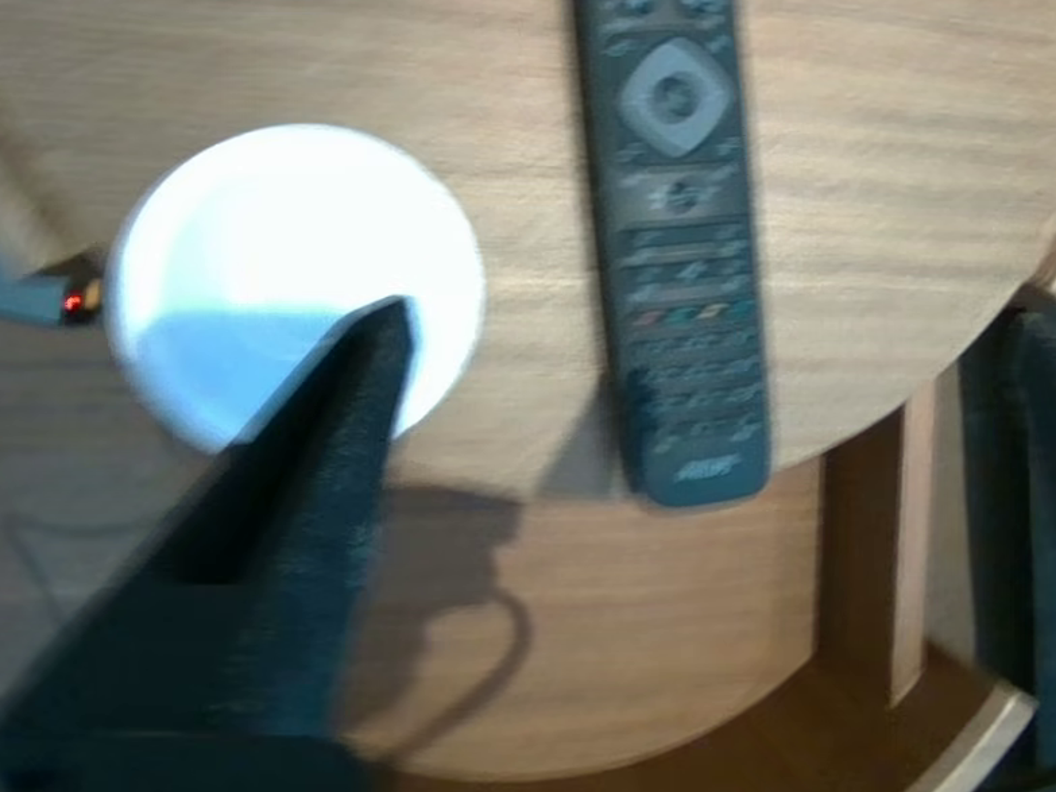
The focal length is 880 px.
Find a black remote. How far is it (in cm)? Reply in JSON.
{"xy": [656, 10], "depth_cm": 24.7}
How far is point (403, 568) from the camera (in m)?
0.37
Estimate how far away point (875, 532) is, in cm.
37.9
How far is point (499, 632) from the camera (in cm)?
38.1
